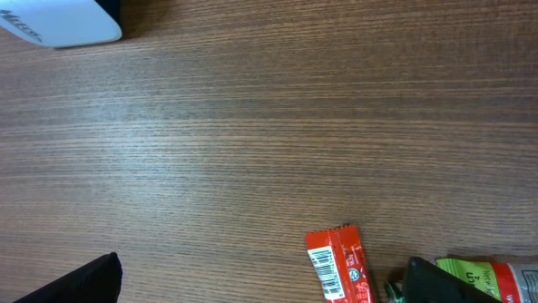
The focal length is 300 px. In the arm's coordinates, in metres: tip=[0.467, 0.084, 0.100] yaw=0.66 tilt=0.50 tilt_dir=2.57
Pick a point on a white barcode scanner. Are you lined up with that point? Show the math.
White barcode scanner: at (52, 23)
Going straight down, the gripper lands at: (290, 219)
Error right in the picture ≈ -0.170 m
Error up in the picture ≈ 0.140 m
Picture right, in the arm's axes = (cos(yaw), sin(yaw)) = (cos(0.66), sin(0.66)) = (0.790, 0.613)
Picture up, in the arm's axes = (-sin(yaw), cos(yaw)) = (-0.613, 0.790)
Move = error right × picture right + error up × picture up = -0.170 × (0.790, 0.613) + 0.140 × (-0.613, 0.790) = (-0.220, 0.006) m
New position = tip + move = (0.467, 0.084) + (-0.220, 0.006) = (0.247, 0.090) m
Distance to move = √((-0.220)² + 0.006²) = 0.220 m
Lined up (within 0.02 m)? 0.220 ≥ 0.02, so no
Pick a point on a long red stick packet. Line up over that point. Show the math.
Long red stick packet: at (334, 244)
Going straight down, the gripper lands at: (290, 219)
Error right in the picture ≈ 0.028 m
Error up in the picture ≈ -0.014 m
Picture right, in the arm's axes = (cos(yaw), sin(yaw)) = (cos(0.66), sin(0.66)) = (0.790, 0.613)
Picture up, in the arm's axes = (-sin(yaw), cos(yaw)) = (-0.613, 0.790)
Move = error right × picture right + error up × picture up = 0.028 × (0.790, 0.613) + (-0.014) × (-0.613, 0.790) = (0.031, 0.006) m
New position = tip + move = (0.467, 0.084) + (0.031, 0.006) = (0.498, 0.090) m
Distance to move = √(0.031² + 0.006²) = 0.032 m
Lined up already (within 0.02 m)? 0.032 ≥ 0.02, so no
